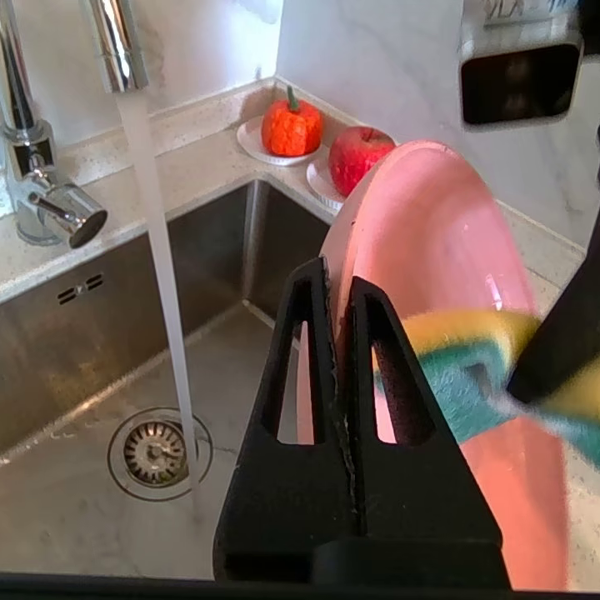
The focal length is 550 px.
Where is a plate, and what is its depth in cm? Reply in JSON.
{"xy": [250, 140], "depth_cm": 69.6}
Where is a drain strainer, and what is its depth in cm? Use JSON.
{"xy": [147, 448], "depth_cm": 66.6}
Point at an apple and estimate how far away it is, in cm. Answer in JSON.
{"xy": [365, 144], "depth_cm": 59.4}
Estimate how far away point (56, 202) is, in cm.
45.1
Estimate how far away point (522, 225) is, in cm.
58.1
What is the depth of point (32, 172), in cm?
47.4
